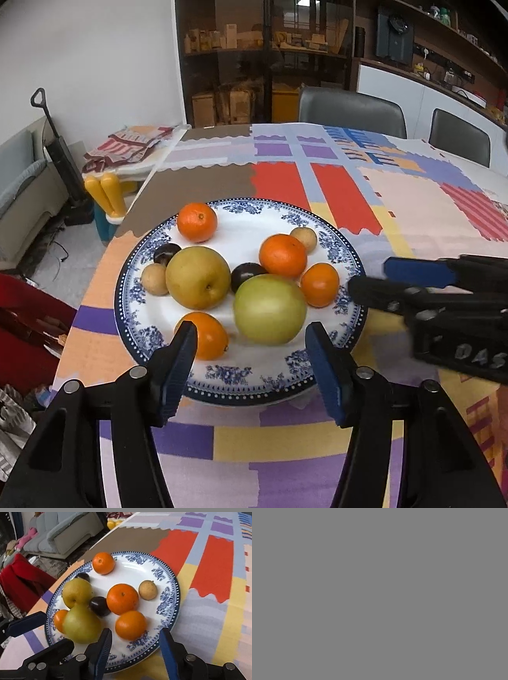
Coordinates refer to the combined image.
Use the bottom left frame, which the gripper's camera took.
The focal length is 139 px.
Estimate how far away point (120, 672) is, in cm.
13.9
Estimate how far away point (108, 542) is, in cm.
33.6
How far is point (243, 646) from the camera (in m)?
0.117
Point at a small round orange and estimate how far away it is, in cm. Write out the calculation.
Pixel: (131, 625)
Edge pixels: (121, 614), (140, 636)
Size in the image = sqrt((140 - 121)**2 + (636 - 614)**2) = 29 px
Real size ~ 3.2 cm
Distance = focal length * real size / size in the image = 139 * 3.2 / 29 = 15.3 cm
